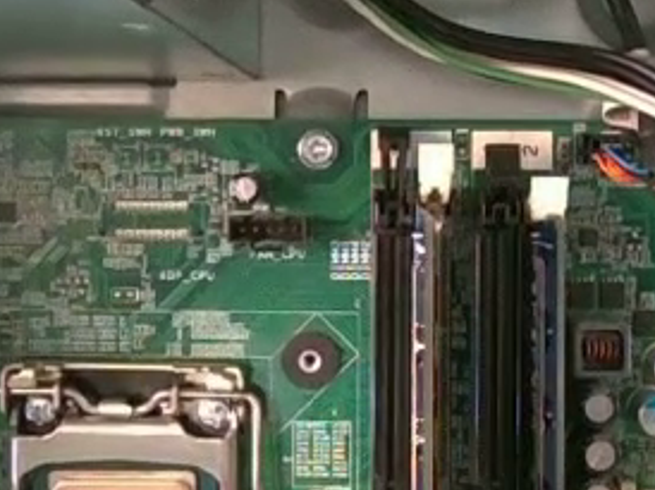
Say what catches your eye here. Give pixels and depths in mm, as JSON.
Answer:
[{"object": "green motherboard", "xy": [156, 240], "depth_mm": 198}]

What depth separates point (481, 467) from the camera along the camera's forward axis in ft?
0.593

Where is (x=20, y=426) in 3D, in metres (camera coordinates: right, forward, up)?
(-0.062, 0.198, -0.037)

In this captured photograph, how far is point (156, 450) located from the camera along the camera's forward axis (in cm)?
19.6

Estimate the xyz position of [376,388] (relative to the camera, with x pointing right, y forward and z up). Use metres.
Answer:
(0.010, 0.190, -0.028)

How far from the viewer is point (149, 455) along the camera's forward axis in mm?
196

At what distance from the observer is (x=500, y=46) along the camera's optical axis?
18.7 cm

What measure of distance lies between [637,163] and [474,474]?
0.225 feet

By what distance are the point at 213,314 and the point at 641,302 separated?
0.087m

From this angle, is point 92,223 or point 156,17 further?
point 92,223

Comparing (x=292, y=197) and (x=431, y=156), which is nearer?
(x=431, y=156)

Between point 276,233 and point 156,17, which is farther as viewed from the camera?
point 276,233

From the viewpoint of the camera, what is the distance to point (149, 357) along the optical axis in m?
0.199

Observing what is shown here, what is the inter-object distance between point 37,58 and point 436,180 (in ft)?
0.248

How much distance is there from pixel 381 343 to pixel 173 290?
47mm

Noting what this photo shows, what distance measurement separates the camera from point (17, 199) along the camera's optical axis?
200 millimetres

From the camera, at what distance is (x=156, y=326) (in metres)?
0.199

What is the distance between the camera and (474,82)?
0.649 ft
